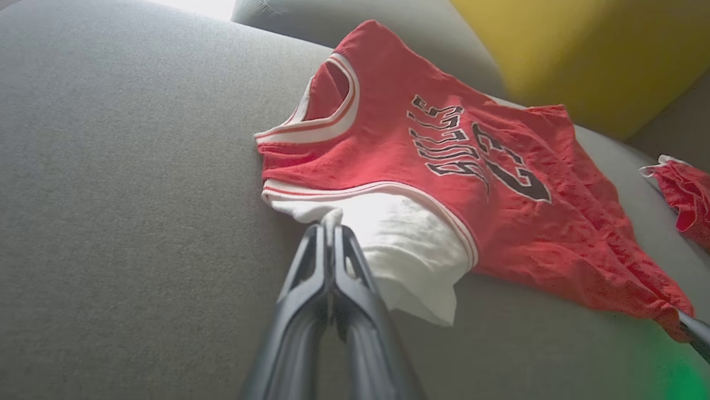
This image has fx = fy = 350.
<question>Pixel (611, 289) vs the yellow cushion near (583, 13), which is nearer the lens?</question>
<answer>pixel (611, 289)</answer>
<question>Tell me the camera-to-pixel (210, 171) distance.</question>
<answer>23.3 cm</answer>
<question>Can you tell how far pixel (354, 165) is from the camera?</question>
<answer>25.8 cm</answer>
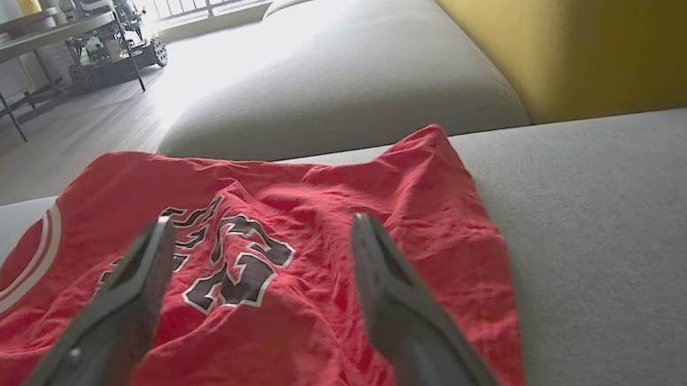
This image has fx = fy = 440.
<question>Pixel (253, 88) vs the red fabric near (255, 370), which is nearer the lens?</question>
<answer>the red fabric near (255, 370)</answer>
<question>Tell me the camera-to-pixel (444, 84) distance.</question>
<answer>63.1 cm</answer>
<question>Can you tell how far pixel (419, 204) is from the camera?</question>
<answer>30.3 cm</answer>
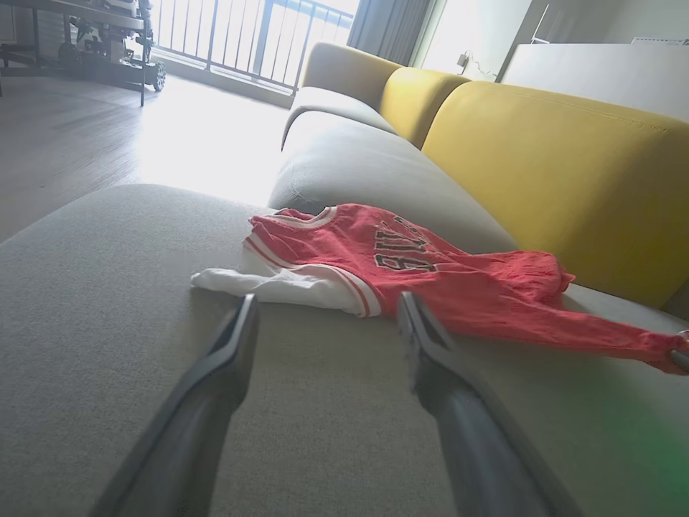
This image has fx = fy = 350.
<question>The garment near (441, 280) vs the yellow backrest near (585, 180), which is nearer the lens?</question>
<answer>the garment</answer>
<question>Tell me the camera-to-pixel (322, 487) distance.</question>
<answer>19.5 cm</answer>
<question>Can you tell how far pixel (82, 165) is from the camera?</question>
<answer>115.9 cm</answer>
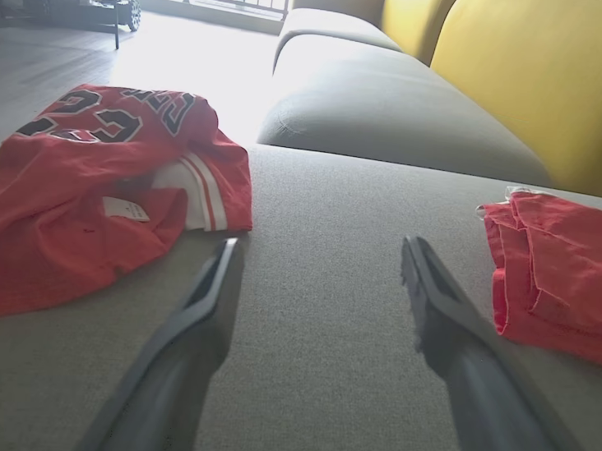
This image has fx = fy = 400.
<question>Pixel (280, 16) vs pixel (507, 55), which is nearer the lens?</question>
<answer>pixel (507, 55)</answer>
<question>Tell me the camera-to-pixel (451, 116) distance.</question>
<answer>82.8 cm</answer>
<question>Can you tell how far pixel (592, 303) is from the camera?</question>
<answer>26.4 cm</answer>
